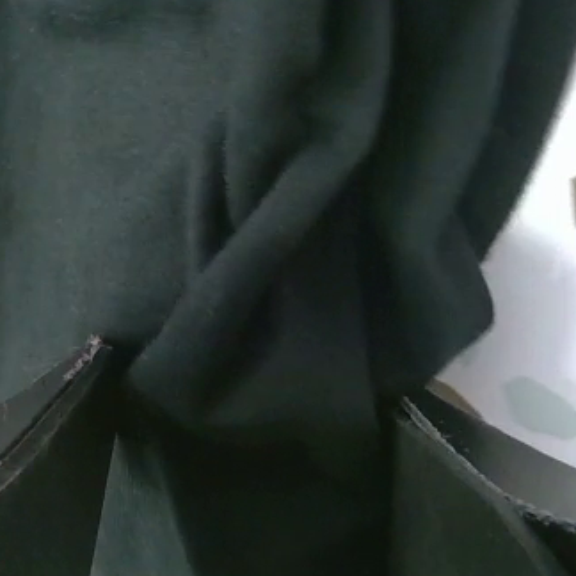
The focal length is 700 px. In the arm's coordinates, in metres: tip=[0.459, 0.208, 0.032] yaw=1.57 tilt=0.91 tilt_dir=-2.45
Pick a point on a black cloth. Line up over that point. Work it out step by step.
Black cloth: pixel (201, 100)
Spot straight below the gripper: (226, 356)
Gap right in the picture ~ 0.007 m (as if seen from straight overhead; perspective puts the point's pixel left of the landing spot)
Gap up in the picture ~ 0.053 m
Picture right, in the arm's axes = (cos(yaw), sin(yaw)) = (cos(1.57), sin(1.57)) = (0.001, 1.000)
Picture up, in the arm's axes = (-sin(yaw), cos(yaw)) = (-1.000, 0.001)
Move = gap right * picture right + gap up * picture up = 0.007 * (0.001, 1.000) + 0.053 * (-1.000, 0.001) = (-0.053, 0.007) m
New position = tip + move = (0.459, 0.208) + (-0.053, 0.007) = (0.406, 0.215) m
Distance to move = sqrt((-0.053)**2 + 0.007**2) = 0.053 m
Lined up before moving (within 0.02 m)? 0.053 >= 0.02, so no
